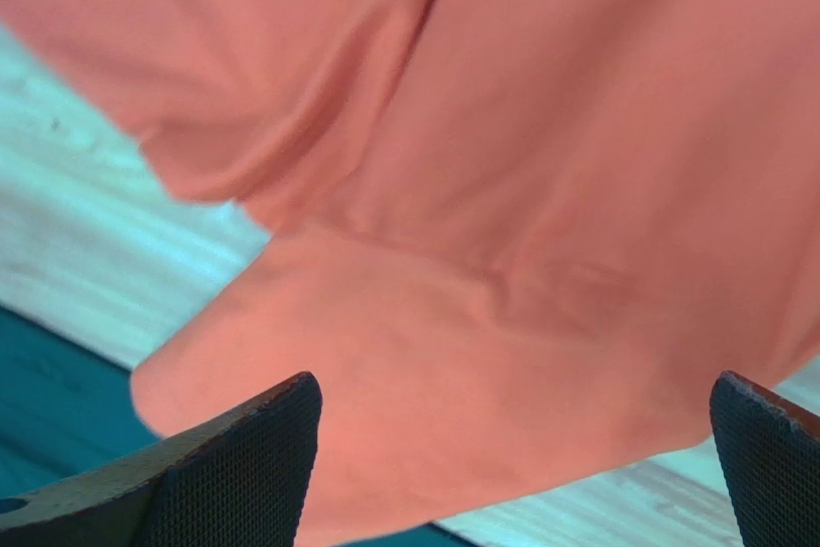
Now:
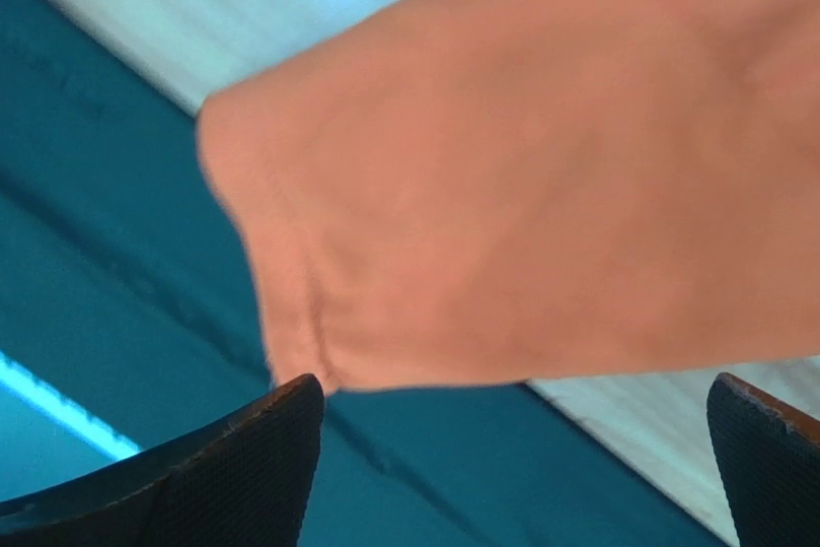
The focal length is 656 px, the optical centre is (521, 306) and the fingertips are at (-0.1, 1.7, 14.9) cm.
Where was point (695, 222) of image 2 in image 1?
[502, 378]
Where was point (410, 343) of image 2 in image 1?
[327, 510]
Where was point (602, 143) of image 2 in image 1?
[404, 339]
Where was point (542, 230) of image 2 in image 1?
[394, 407]
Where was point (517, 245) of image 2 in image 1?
[380, 421]
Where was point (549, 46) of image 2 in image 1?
[338, 286]
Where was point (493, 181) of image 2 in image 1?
[342, 381]
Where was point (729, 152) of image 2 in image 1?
[501, 323]
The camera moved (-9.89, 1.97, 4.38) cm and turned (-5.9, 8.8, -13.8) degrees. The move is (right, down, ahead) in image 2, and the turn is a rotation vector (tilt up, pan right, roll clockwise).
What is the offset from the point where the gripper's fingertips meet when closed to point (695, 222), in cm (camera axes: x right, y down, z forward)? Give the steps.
In image 1: (502, 378)
Lens distortion: small
Corrected for the turn = (502, 378) rotated by (5.9, -8.8, 13.8) degrees = (392, 292)
Shift in x = 392 - 695 = -303 px
Pixels from centre = 392 - 521 = -129 px
Depth = (focal length × move right - pixels from centre × move ahead) / shift = (656 × (-9.89) - (-129) × 4.38) / (-303) = (-6487.84 - (-565.02)) / (-303) = -5922.82 / (-303) = 19.5 cm
Right of the camera = (x - centre x) × depth / focal length = (695 - 521) × 19.5 / 656 = 5.2 cm
Down from the camera = (y - centre y) × depth / focal length = (222 - 306) × 19.5 / 656 = -2.5 cm
Offset = (right, down, depth) - fingertips = (5.2, -2.5, 19.5) - (-0.1, 1.7, 14.9) = (5.3, -4.2, 4.6) cm
If I closed now, would that point be between the fingertips? no
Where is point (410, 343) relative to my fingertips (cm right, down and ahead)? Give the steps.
In image 1: (327, 510)
Lens distortion: small
Corrected for the turn = (327, 510) rotated by (5.9, -8.8, 13.8) degrees = (180, 383)
Shift in x = 180 - 410 = -230 px
Pixels from centre = 180 - 521 = -341 px
Depth = (focal length × move right - pixels from centre × move ahead) / shift = (656 × (-9.89) - (-341) × 4.38) / (-230) = (-6487.84 - (-1493.58)) / (-230) = -4994.26 / (-230) = 21.7 cm
Right of the camera = (x - centre x) × depth / focal length = (410 - 521) × 21.7 / 656 = -3.7 cm
Down from the camera = (y - centre y) × depth / focal length = (343 - 306) × 21.7 / 656 = 1.2 cm
Offset = (right, down, depth) - fingertips = (-3.7, 1.2, 21.7) - (-0.1, 1.7, 14.9) = (-3.6, -0.5, 6.8) cm
If I closed now, would that point be between the fingertips? no
